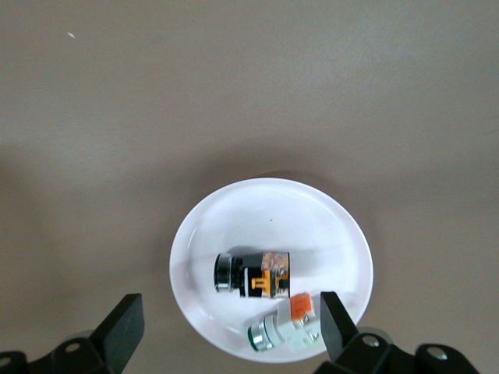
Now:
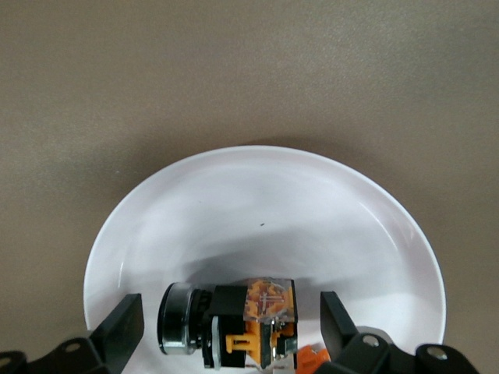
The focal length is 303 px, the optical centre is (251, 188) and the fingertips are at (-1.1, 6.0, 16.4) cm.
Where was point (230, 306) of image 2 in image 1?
[253, 263]
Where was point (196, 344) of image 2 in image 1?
[235, 286]
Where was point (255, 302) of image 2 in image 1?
[267, 262]
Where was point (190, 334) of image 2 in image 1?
[232, 280]
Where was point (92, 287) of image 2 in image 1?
[174, 256]
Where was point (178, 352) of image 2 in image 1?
[225, 291]
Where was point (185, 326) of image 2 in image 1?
[229, 276]
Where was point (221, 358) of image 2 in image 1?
[249, 291]
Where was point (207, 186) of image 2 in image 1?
[239, 198]
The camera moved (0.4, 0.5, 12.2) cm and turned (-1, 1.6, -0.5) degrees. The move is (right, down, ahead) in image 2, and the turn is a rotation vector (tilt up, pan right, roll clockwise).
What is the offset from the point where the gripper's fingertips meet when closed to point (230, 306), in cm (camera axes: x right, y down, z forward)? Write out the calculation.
Match in image 1: (253, 263)
Lens distortion: small
Without the rotation = (253, 263) rotated by (1, -1.6, 0.5) degrees = (244, 257)
Disparity in y = 257 − 306 = -49 px
Pixels from centre = 257 − 188 = 69 px
Depth = (focal length × move down − pixels from centre × move ahead) / disparity = (303 × 0.5 − 69 × 12.2) / (-49) = (151.5 − 841.8) / (-49) = -690.3 / (-49) = 14.1 cm
Right of the camera = (x − centre x) × depth / focal length = (230 − 251) × 14.1 / 303 = -1.0 cm
Down from the camera = (y − centre y) × depth / focal length = (306 − 188) × 14.1 / 303 = 5.5 cm
Offset = (right, down, depth) − fingertips = (-1.0, 5.5, 14.1) − (-1.1, 6.0, 16.4) = (0.1, -0.5, -2.3) cm
If I closed now, would that point be between the fingertips? yes
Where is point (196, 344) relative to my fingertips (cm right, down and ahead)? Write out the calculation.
Match in image 1: (235, 286)
Lens distortion: small
Without the rotation = (235, 286) rotated by (1, -1.6, 0.5) degrees = (226, 280)
Disparity in y = 280 − 344 = -64 px
Pixels from centre = 280 − 188 = 92 px
Depth = (focal length × move down − pixels from centre × move ahead) / disparity = (303 × 0.5 − 92 × 12.2) / (-64) = (151.5 − 1122.4) / (-64) = -970.9 / (-64) = 15.2 cm
Right of the camera = (x − centre x) × depth / focal length = (196 − 251) × 15.2 / 303 = -2.8 cm
Down from the camera = (y − centre y) × depth / focal length = (344 − 188) × 15.2 / 303 = 7.8 cm
Offset = (right, down, depth) − fingertips = (-2.8, 7.8, 15.2) − (-1.1, 6.0, 16.4) = (-1.7, 1.8, -1.2) cm
If I closed now, would that point be between the fingertips? maybe
